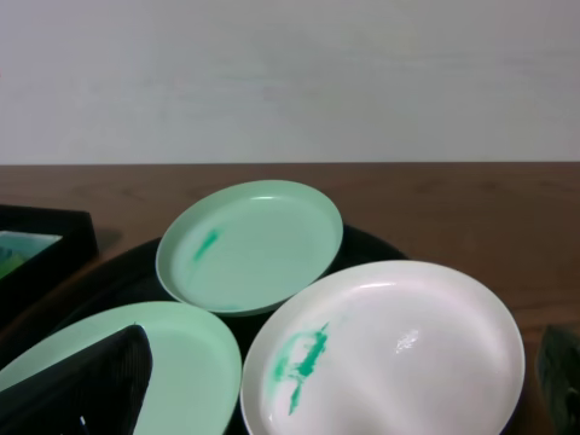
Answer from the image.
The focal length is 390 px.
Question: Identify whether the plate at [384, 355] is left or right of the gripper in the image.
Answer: Right.

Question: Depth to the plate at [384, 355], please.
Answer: 28.4 cm.

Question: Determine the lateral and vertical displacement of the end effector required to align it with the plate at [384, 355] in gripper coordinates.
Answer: Right by 3.4 cm; down by 13.9 cm.

